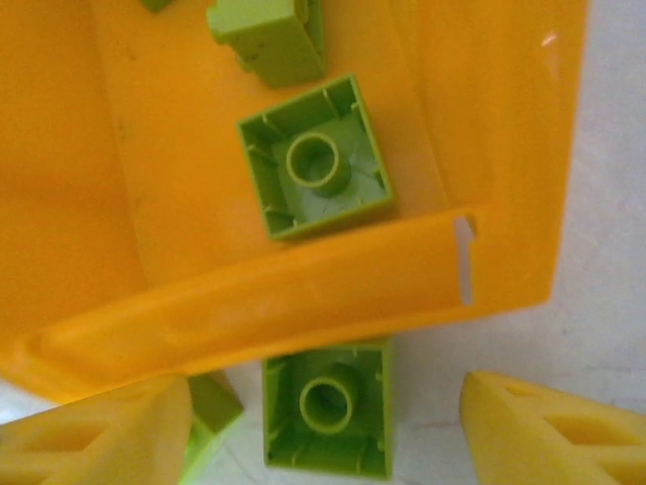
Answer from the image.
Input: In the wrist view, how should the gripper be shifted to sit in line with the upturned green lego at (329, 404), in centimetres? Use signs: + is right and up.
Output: [0.1, -1.3]
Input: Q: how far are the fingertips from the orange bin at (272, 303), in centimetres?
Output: 2.8
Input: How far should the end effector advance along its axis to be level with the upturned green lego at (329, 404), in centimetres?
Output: 0.8
